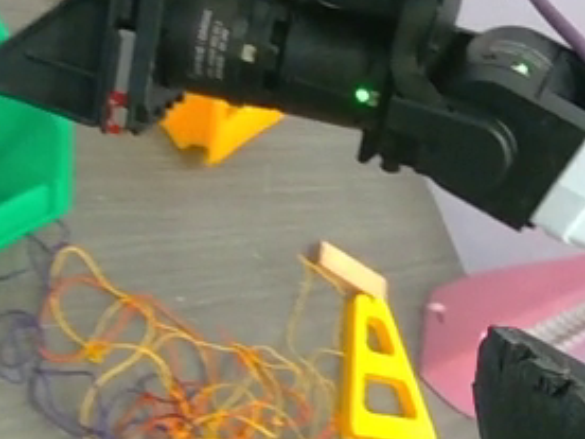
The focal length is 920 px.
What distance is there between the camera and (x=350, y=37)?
0.405m

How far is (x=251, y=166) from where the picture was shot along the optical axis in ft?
2.551

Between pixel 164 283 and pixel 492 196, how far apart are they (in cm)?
31.6

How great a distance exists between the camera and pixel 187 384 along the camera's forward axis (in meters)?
0.627

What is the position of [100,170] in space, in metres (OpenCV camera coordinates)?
(-0.140, -0.035, 0.659)

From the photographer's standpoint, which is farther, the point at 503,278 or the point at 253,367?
the point at 503,278

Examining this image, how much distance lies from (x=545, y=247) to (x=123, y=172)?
0.452 m

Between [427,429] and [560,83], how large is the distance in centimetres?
43.2

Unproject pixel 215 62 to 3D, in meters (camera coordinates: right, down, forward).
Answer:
(-0.036, -0.071, 0.413)

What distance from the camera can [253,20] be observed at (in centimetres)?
40.9

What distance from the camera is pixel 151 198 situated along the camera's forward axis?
2.234ft

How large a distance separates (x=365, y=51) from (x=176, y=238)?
31.4 centimetres

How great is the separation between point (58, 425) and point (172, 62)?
0.250 metres

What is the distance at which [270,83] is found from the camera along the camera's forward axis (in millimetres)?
415

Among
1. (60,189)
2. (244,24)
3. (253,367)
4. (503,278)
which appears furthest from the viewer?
(503,278)

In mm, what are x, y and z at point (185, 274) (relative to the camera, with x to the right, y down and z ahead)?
(-80, 41, 672)

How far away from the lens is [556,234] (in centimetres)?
39.8

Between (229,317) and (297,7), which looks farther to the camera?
(229,317)

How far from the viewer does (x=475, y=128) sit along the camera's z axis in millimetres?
373

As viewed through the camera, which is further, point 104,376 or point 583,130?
point 104,376

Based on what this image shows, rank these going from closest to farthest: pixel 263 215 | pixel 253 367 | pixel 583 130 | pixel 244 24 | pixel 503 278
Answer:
pixel 583 130 → pixel 244 24 → pixel 253 367 → pixel 263 215 → pixel 503 278

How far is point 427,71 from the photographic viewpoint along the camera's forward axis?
0.393m

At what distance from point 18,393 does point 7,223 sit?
10.2 centimetres
